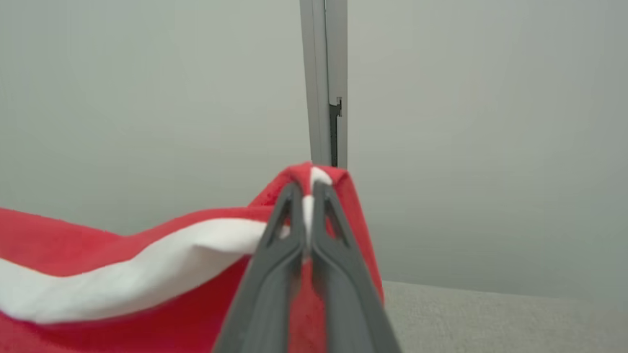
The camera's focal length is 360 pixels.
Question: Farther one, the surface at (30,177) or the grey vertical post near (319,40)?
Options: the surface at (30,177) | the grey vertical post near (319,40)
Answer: the surface at (30,177)

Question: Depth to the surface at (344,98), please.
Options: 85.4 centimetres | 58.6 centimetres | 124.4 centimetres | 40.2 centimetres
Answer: 58.6 centimetres

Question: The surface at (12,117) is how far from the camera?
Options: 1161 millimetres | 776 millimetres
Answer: 776 millimetres

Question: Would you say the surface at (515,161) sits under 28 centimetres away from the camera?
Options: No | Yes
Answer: No

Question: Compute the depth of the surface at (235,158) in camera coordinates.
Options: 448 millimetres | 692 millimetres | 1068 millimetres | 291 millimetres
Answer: 692 millimetres

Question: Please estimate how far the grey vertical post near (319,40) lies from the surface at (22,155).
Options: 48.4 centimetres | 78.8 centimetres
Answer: 78.8 centimetres

